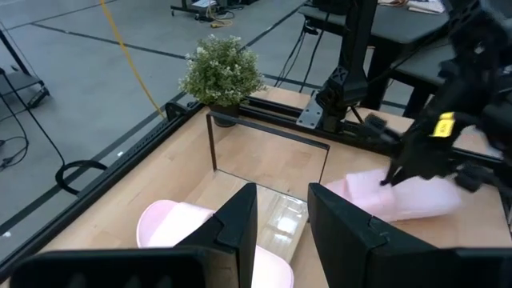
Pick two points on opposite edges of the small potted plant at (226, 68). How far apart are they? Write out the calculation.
Actual size: about 15.6 cm
Edge pixels: (198, 99), (245, 49)
Size in the image = sqrt((245 - 198)^2 + (99 - 49)^2) = 69 px
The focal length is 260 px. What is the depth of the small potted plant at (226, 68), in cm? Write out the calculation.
Depth = focal length * actual size / size in the image = 260 * 15.6 / 69 = 58.8 cm
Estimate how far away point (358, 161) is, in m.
0.59
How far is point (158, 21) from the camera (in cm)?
411.3
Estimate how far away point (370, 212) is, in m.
0.45
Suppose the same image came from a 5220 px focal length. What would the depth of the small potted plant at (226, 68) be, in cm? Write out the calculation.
Depth = focal length * actual size / size in the image = 5220 * 15.6 / 69 = 1180.2 cm
